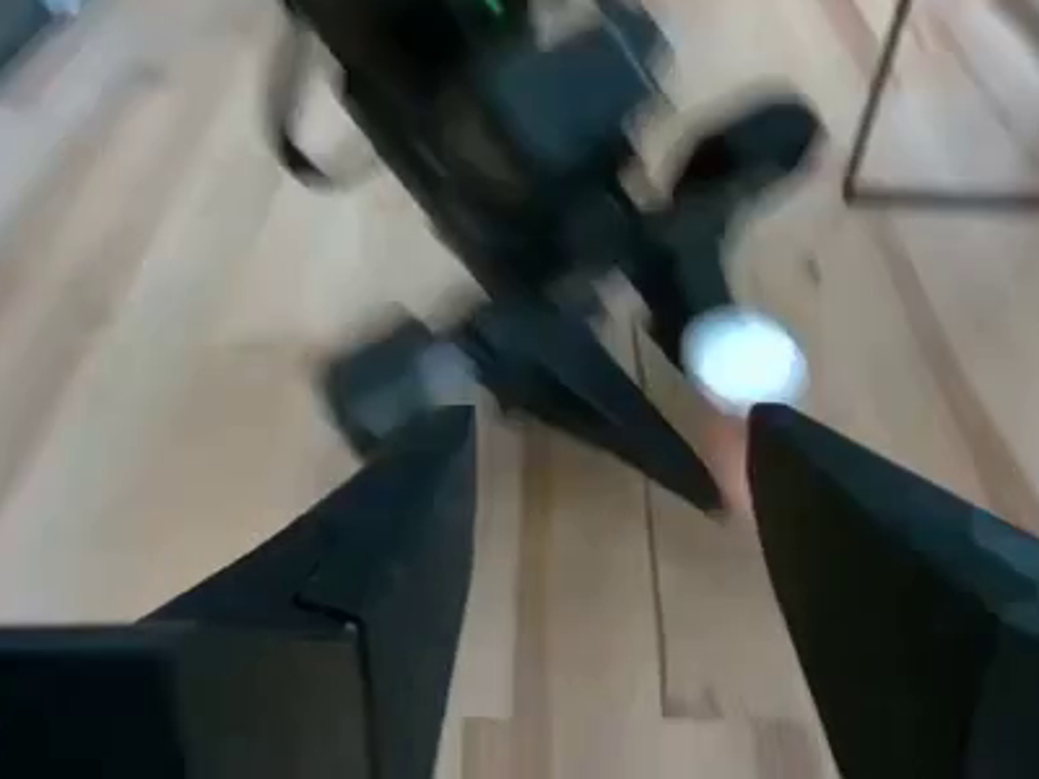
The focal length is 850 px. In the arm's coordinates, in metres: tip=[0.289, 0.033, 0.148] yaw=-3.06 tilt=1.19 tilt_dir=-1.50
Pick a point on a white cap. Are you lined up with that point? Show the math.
White cap: pixel (741, 351)
Where the gripper would land if lowered vertically: below the picture
Error right in the picture ≈ 0.038 m
Error up in the picture ≈ 0.082 m
Picture right, in the arm's axes = (cos(yaw), sin(yaw)) = (cos(-3.06), sin(-3.06)) = (-0.997, -0.082)
Picture up, in the arm's axes = (-sin(yaw), cos(yaw)) = (0.082, -0.997)
Move = error right * picture right + error up * picture up = 0.038 * (-0.997, -0.082) + 0.082 * (0.082, -0.997) = (-0.031, -0.085) m
Goal = tip + move = (0.289, 0.033) + (-0.031, -0.085) = (0.258, -0.052) m
Distance to move = sqrt((-0.031)^2 + (-0.085)^2) = 0.090 m
Lined up (within 0.02 m)? 0.090 >= 0.02, so no
